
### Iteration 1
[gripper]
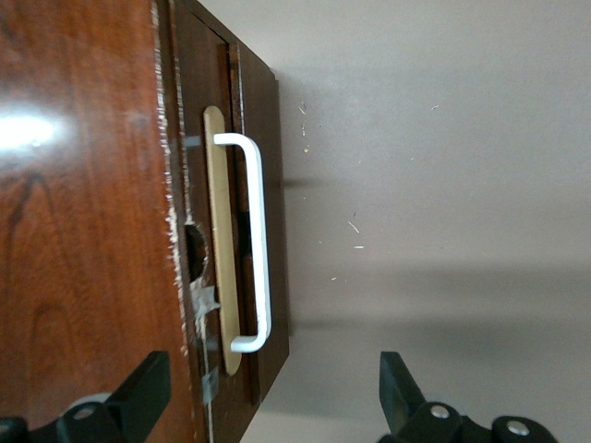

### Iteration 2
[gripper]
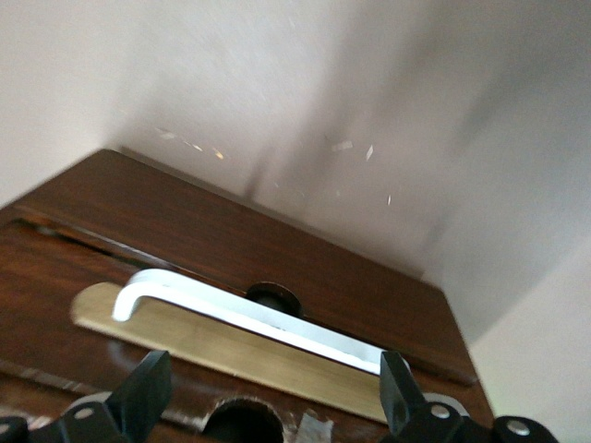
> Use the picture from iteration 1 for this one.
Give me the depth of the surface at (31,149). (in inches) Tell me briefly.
Its depth is about 9.1 inches.
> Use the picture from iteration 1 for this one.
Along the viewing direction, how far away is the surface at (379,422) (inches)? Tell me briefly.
Roughly 16.7 inches.
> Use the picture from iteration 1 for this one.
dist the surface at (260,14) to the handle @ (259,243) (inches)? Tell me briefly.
I get 10.9 inches.
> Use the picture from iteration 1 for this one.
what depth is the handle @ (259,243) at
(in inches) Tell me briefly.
10.1 inches, roughly.
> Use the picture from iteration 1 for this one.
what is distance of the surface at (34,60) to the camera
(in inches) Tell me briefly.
The surface at (34,60) sits about 8.7 inches away.
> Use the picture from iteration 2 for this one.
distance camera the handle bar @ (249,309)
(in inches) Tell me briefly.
Close to 7.1 inches.
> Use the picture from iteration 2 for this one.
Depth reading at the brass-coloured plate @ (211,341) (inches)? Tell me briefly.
Close to 7.5 inches.
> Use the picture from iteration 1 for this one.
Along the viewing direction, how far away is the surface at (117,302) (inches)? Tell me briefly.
I'd say 9.1 inches.
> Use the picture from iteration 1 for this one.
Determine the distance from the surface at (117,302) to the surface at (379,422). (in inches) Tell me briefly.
About 13.5 inches apart.
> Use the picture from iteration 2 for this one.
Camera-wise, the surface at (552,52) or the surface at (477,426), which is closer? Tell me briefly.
The surface at (477,426) is in front.
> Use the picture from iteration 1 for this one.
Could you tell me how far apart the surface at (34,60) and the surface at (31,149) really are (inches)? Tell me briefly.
About 2.2 inches apart.
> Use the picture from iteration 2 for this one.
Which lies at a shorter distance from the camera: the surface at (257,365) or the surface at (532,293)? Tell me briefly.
Closer: the surface at (257,365)
